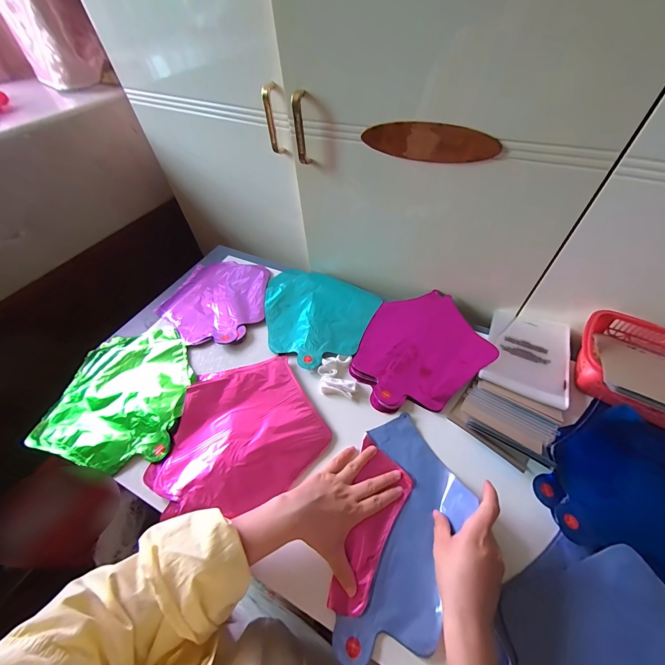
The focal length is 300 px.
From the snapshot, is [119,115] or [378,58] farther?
[119,115]

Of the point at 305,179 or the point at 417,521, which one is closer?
the point at 417,521

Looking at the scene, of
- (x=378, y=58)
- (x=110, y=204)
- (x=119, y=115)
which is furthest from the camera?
(x=110, y=204)

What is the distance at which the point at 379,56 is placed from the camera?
536 mm

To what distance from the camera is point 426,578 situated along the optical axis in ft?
1.132

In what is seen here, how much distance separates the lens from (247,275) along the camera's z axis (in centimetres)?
69.4

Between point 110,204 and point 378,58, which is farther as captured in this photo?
point 110,204

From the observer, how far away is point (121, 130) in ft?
2.824

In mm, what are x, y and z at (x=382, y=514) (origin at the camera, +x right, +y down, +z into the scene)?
(64, 233, 383)

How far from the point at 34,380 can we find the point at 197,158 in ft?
2.525

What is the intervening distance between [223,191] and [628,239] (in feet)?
3.604

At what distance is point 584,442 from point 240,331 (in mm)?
586

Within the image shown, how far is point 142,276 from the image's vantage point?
897 millimetres

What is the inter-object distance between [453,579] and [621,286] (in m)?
0.532

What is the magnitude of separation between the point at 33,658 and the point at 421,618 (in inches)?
13.33

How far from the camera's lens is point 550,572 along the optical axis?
34.1 cm

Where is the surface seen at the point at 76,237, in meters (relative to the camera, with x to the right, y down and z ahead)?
(-0.793, -0.295, 0.926)

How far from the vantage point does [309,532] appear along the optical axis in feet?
1.122

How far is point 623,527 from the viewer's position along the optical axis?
14.70 inches

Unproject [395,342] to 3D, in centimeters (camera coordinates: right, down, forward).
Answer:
(11.5, 1.9, 54.7)

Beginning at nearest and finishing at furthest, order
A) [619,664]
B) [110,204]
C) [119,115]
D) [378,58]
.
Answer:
1. [619,664]
2. [378,58]
3. [119,115]
4. [110,204]

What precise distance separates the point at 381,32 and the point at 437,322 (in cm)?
51.6

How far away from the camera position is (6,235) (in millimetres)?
697
